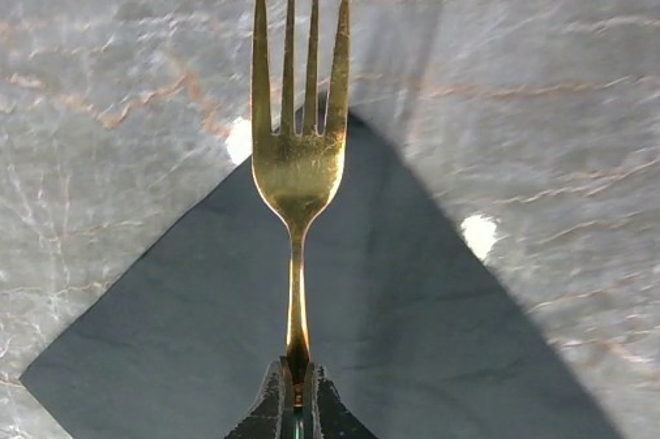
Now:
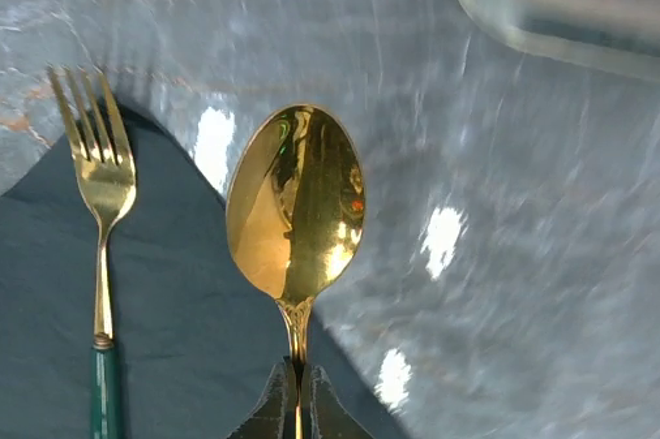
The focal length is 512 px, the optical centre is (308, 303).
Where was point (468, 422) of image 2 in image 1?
out of view
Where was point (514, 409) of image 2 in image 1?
out of view
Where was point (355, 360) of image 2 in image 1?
[580, 376]
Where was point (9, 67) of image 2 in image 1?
[233, 74]
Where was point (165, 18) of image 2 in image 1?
[412, 21]
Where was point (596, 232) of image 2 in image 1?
out of view
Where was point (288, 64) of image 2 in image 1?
[545, 67]
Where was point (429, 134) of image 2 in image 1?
out of view
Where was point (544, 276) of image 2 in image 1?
out of view
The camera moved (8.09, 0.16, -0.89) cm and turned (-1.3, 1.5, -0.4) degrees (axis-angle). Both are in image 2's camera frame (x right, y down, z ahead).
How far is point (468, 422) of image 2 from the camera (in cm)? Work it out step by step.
In image 1: out of view, so can't triangulate
Depth by eye ≈ 21.2 cm
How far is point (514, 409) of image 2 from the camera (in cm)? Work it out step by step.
In image 1: out of view, so can't triangulate
Depth by eye ≈ 20.7 cm
